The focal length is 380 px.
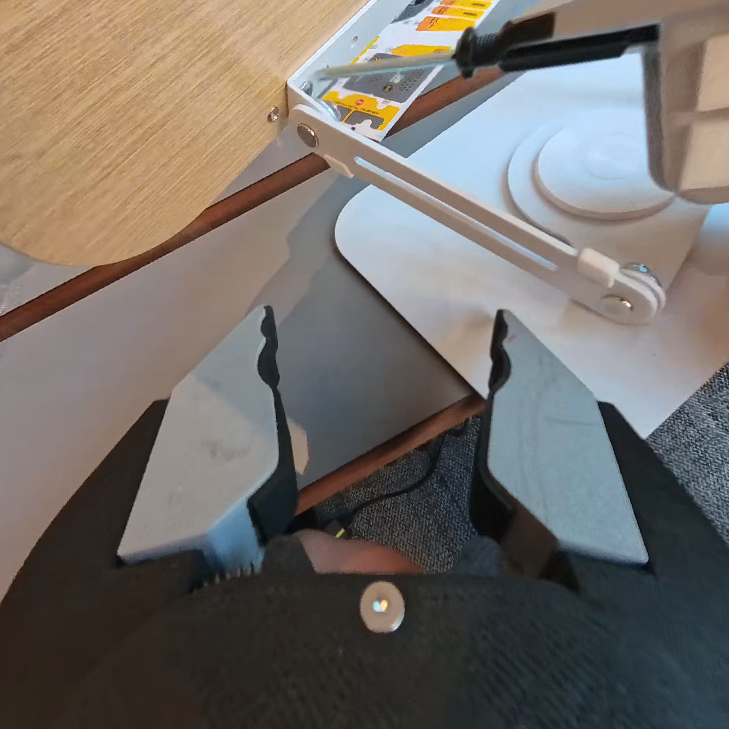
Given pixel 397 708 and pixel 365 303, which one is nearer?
pixel 397 708

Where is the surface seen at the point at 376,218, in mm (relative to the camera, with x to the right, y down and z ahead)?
(7, -75, 189)

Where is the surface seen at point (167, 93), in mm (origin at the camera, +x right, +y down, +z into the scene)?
(-53, -74, 102)

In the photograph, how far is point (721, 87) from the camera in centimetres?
8.3

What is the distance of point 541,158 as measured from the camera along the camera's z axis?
168mm

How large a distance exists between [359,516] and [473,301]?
718 mm

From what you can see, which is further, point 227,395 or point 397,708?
point 227,395

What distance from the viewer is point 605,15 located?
88mm

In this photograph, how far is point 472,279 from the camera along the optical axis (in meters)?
0.162

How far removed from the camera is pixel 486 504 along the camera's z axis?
7.2 cm

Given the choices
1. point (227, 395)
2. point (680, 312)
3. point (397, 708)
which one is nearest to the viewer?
point (397, 708)

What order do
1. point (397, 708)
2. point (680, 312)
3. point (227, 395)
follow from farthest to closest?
1. point (680, 312)
2. point (227, 395)
3. point (397, 708)

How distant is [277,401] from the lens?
0.095 meters

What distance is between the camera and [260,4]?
0.106 m

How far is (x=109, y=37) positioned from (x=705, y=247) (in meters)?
0.199

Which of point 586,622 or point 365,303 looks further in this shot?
point 365,303

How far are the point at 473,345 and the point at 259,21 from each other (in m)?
0.128

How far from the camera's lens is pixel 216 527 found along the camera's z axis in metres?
0.066

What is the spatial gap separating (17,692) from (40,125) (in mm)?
99

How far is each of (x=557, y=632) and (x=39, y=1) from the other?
12.9cm

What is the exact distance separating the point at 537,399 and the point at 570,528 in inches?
1.25

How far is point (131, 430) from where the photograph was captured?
0.085 meters

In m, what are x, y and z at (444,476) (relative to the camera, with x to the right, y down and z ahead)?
(0.165, 0.226, 0.779)
